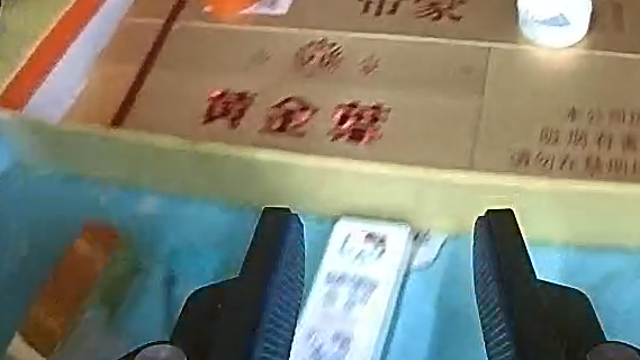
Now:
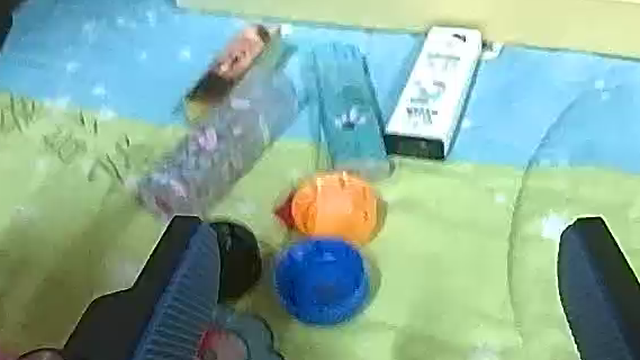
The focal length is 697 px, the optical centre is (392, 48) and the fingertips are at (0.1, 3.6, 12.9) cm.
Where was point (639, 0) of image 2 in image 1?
out of view
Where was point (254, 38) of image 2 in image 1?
[92, 253]
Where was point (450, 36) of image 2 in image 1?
[362, 239]
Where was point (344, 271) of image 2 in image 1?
out of view
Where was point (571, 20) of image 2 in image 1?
[542, 215]
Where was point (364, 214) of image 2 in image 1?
out of view
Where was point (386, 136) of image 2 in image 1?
out of view
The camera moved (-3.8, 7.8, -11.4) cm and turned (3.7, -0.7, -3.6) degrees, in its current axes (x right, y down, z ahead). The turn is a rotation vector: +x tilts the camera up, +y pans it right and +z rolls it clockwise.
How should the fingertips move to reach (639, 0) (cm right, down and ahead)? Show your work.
In image 1: out of view, so can't triangulate
Depth ≈ 29.7 cm
Right of the camera ≈ 11.0 cm
Down from the camera ≈ -2.1 cm
From the fingertips = (right, down, depth) - fingertips = (11.0, -2.1, 29.7) - (0.1, 3.6, 12.9) = (10.9, -5.7, 16.8) cm
If I closed now, would that point be between the fingertips? no
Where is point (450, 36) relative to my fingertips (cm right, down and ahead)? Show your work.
In image 1: (362, 239)
Lens distortion: small
Without the rotation = (362, 239) rotated by (-3.7, 0.7, 3.6) degrees = (356, 286)
Disparity in y = 286 - 36 = 250 px
Pixels from centre = 286 - 48 = 238 px
Depth = (focal length * move down - pixels from centre * move ahead) / disparity = (697 * 7.8 - 238 * (-11.4)) / 250 = (5436.6 - (-2713.2)) / 250 = 8149.8 / 250 = 32.6 cm
Right of the camera = (x - centre x) * depth / focal length = (450 - 392) * 32.6 / 697 = 2.7 cm
Down from the camera = (y - centre y) * depth / focal length = (36 - 48) * 32.6 / 697 = -0.6 cm
From the fingertips = (right, down, depth) - fingertips = (2.7, -0.6, 32.6) - (0.1, 3.6, 12.9) = (2.6, -4.2, 19.7) cm
If I closed now, would that point be between the fingertips? no
